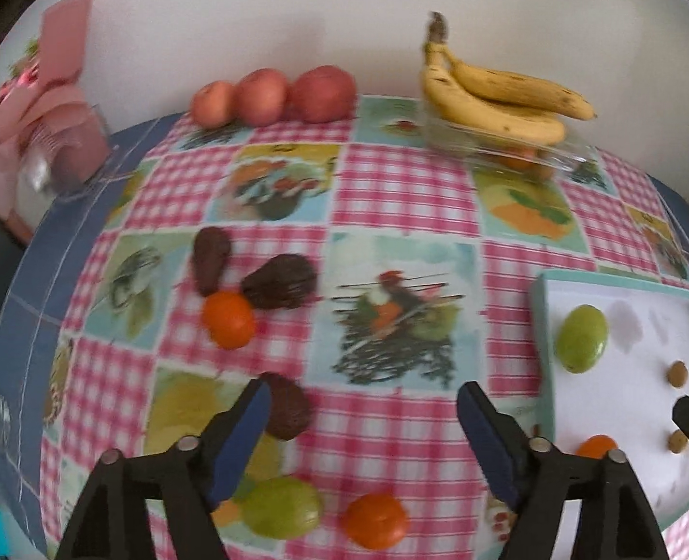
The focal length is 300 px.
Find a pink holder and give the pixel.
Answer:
(66, 122)

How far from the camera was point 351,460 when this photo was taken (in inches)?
6.15

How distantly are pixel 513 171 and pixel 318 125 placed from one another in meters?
0.229

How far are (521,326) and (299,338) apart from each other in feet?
0.529

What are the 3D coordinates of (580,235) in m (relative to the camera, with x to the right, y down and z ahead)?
(0.225, -0.048, 0.217)

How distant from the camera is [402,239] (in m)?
0.226

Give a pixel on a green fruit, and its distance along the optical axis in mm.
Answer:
(283,507), 117 mm

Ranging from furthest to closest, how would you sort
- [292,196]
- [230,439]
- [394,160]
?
[394,160], [292,196], [230,439]

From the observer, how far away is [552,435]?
0.409 feet

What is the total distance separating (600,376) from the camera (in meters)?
0.157

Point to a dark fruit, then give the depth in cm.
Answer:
(286, 410), 15.1 cm

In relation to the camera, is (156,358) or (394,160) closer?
(156,358)

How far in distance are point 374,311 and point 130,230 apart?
0.277 m

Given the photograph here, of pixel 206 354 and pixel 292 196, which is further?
pixel 292 196

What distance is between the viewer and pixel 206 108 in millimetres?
309

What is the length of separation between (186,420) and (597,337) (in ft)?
0.915

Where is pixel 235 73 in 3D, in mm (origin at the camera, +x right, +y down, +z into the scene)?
(-167, -312, 345)

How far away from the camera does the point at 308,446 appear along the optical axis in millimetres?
162

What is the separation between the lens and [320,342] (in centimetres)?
19.5

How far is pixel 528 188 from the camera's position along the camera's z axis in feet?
0.827
